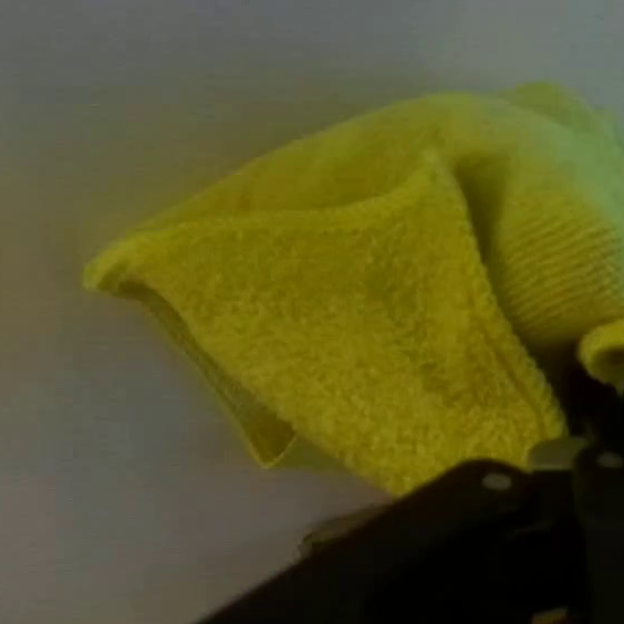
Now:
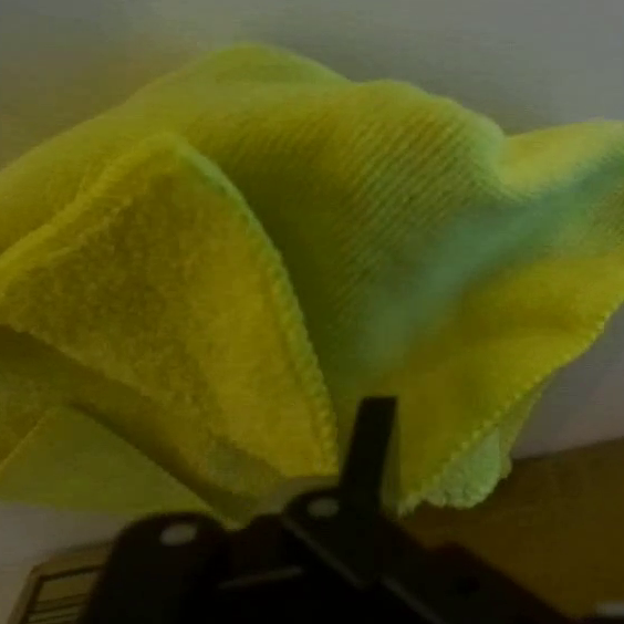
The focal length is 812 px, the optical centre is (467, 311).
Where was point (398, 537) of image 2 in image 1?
on the gripper
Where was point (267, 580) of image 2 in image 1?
on the gripper
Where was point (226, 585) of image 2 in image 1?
on the gripper
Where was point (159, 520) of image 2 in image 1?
on the gripper
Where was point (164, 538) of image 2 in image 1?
on the gripper
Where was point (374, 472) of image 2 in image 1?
on the gripper
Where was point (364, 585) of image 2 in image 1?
on the gripper
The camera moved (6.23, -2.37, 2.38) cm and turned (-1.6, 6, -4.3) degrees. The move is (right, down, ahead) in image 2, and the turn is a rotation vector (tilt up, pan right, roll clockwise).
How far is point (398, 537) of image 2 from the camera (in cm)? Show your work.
Match in image 1: it moves with the camera, so can't triangulate
Depth ≈ 10.7 cm
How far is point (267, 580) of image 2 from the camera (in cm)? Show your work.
Match in image 1: it moves with the camera, so can't triangulate
Depth ≈ 11.0 cm
